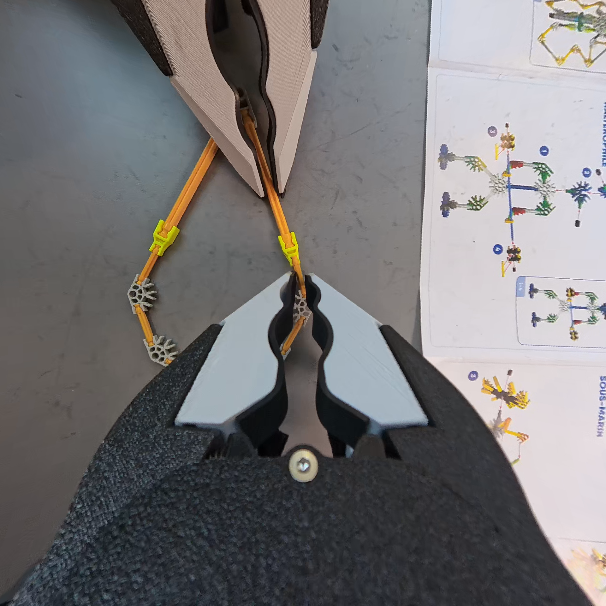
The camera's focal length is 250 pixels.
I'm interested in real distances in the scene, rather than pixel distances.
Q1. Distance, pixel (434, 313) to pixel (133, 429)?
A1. 164 millimetres

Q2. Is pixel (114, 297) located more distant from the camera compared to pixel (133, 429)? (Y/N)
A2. Y

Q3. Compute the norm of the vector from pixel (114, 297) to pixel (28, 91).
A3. 129 millimetres

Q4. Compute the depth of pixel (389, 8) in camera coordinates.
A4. 165 millimetres

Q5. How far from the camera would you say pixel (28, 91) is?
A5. 148 millimetres

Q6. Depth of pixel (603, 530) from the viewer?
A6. 162 millimetres

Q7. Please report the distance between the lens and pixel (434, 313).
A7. 164 millimetres

